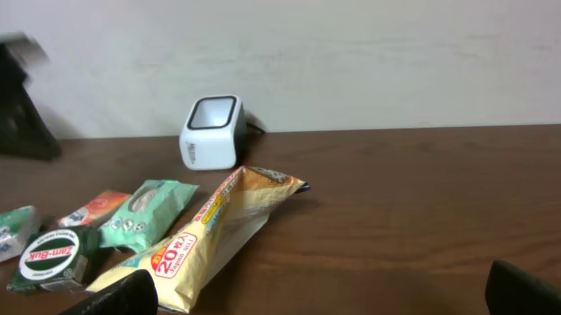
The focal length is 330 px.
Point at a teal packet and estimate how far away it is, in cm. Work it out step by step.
Location: (134, 229)
Endpoints: (117, 246), (179, 182)
Apparent size = sqrt((179 - 117)**2 + (246 - 182)**2) = 89 px
Actual size ~ 10.3 cm
Distance = focal length * actual size / apparent size = 330 * 10.3 / 89 = 38.2 cm
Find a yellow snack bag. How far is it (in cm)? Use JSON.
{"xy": [188, 258], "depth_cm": 24.8}
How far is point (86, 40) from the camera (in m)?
0.587
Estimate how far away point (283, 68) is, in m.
0.573
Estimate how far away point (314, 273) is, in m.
0.319
